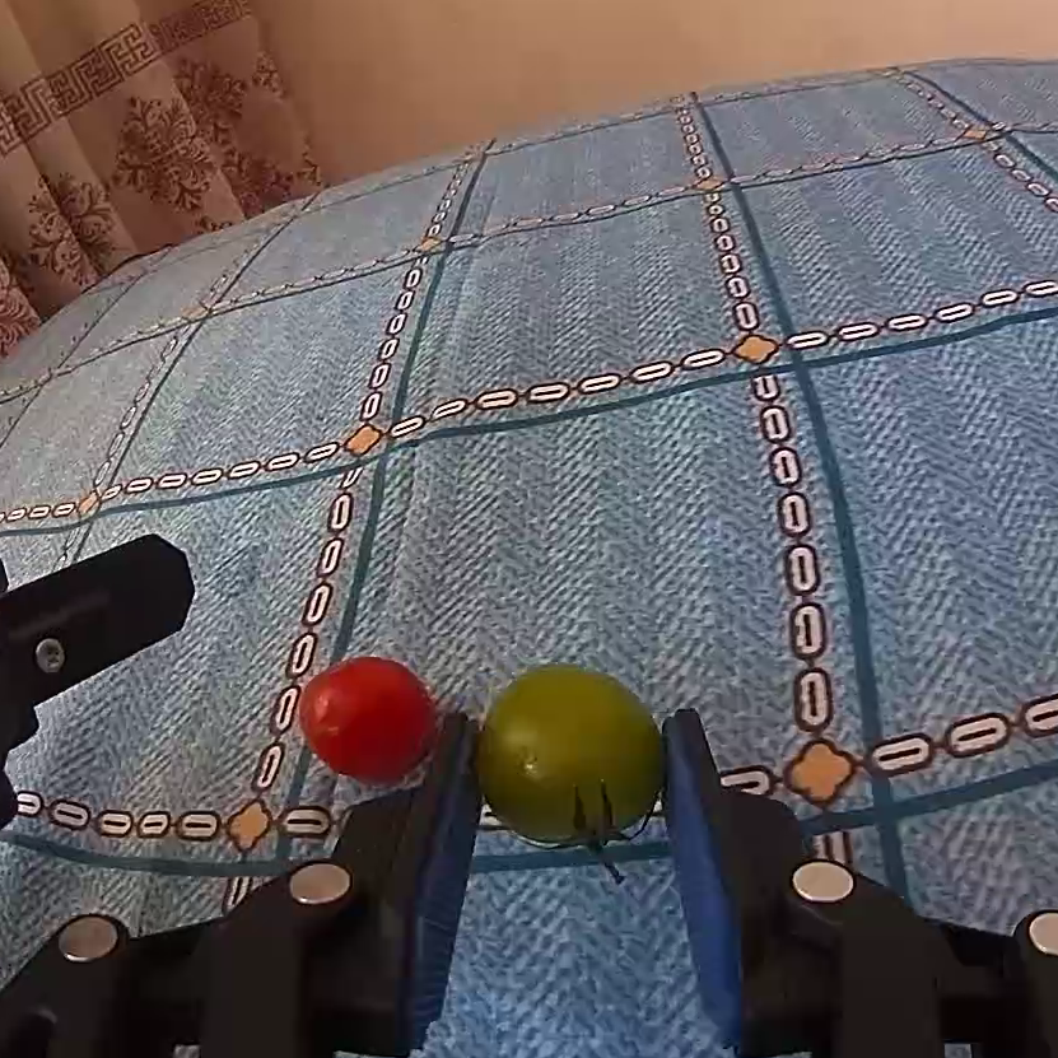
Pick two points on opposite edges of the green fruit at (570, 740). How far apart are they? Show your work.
Real size ~ 2.7 cm
Endpoints: (570, 667), (570, 842)
Apparent size = 842 - 667 = 175 px
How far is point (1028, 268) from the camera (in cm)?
21.0
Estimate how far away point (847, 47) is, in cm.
87.5
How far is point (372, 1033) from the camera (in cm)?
6.3
